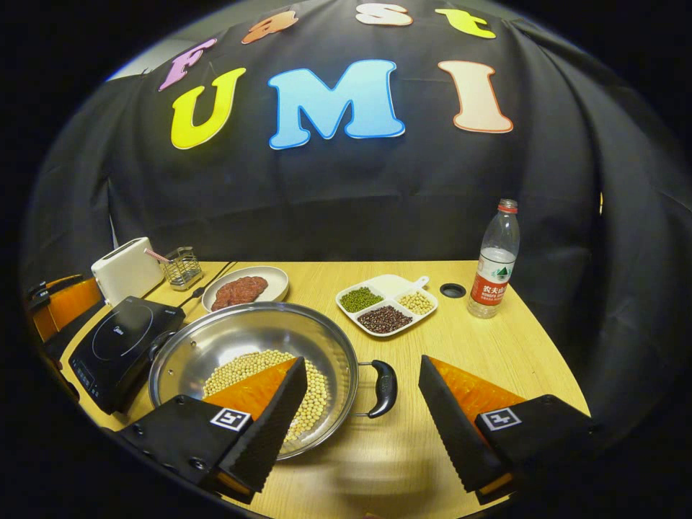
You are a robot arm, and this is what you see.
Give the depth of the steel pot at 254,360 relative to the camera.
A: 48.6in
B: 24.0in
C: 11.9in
C
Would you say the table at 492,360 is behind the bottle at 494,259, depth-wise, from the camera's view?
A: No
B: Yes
A
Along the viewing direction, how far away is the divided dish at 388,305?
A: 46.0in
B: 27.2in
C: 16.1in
C
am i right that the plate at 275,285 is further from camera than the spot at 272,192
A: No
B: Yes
A
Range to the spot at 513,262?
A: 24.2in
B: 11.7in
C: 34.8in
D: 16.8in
B
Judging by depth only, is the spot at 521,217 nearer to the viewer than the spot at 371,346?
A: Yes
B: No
B
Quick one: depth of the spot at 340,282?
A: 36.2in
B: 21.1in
B
